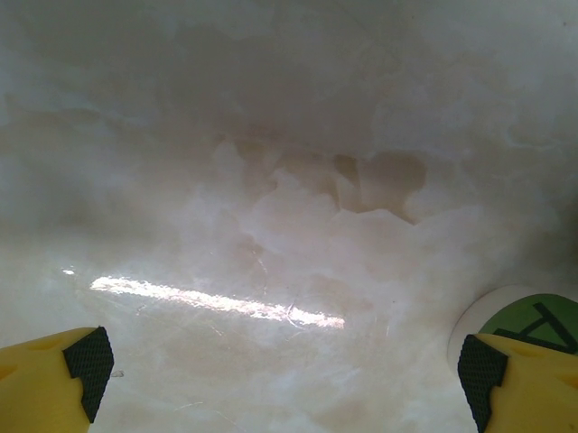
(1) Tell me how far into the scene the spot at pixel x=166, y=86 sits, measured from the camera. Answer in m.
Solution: Depth: 0.113 m.
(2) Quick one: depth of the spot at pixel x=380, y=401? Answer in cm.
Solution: 17.3 cm, roughly.
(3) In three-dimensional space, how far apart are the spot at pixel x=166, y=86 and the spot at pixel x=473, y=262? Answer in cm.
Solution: Looks like 14.6 cm.
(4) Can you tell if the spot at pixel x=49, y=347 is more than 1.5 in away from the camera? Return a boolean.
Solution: True
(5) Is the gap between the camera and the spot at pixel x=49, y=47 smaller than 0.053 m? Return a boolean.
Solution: False
